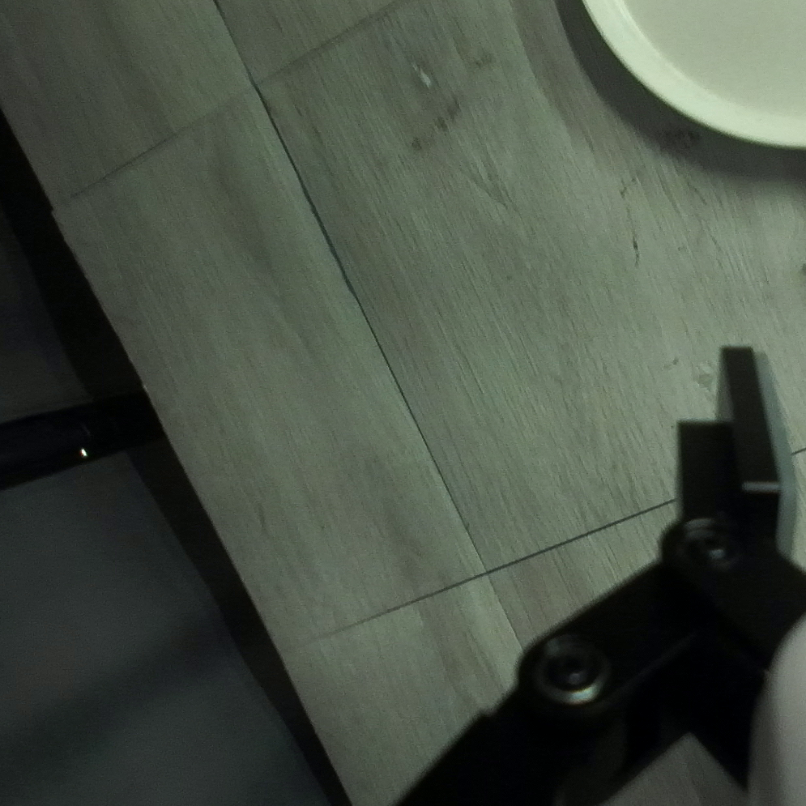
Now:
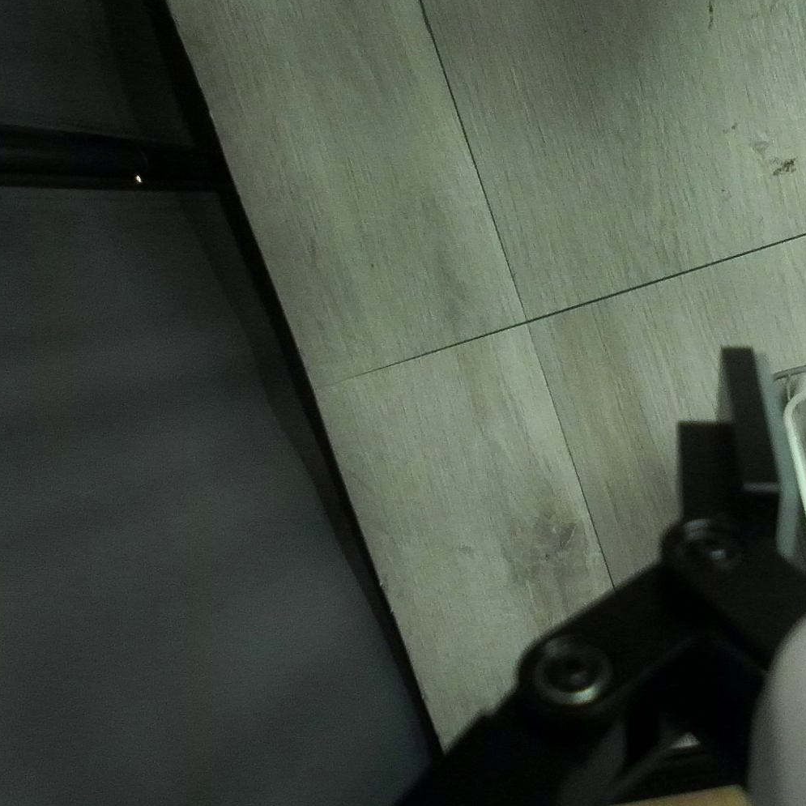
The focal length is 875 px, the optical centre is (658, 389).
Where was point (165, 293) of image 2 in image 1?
[116, 580]
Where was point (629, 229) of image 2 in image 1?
[580, 473]
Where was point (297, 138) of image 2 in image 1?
[233, 405]
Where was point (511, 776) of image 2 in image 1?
on the gripper
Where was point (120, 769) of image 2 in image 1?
out of view
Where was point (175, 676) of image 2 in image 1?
out of view
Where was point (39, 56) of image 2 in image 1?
out of view
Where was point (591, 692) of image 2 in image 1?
on the gripper
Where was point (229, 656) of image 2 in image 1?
out of view
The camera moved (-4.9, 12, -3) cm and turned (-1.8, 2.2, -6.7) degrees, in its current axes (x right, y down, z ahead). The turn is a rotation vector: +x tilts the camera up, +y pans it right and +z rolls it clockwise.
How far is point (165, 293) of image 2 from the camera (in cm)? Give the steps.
Same point in image 1: (116, 580)
Lens distortion: small
With the camera's turn undone = (116, 580) rotated by (1.8, -2.2, 6.7) degrees = (54, 488)
Shift in y = 488 - 293 = 195 px
Pixels from centre = 488 - 389 = 99 px
Depth = (focal length · move down - pixels from centre · move ahead) / shift = (875 · 12 - 99 · (-3)) / 195 = (10500 - (-297)) / 195 = 10797 / 195 = 55.4 cm
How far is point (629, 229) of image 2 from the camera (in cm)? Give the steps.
Same point in image 1: (580, 473)
Lens distortion: small
With the camera's turn undone = (580, 473) rotated by (1.8, -2.2, 6.7) degrees = (539, 434)
Shift in y = 434 - 229 = 205 px
Pixels from centre = 434 - 389 = 45 px
Depth = (focal length · move down - pixels from centre · move ahead) / shift = (875 · 12 - 45 · (-3)) / 205 = (10500 - (-135)) / 205 = 10635 / 205 = 51.9 cm
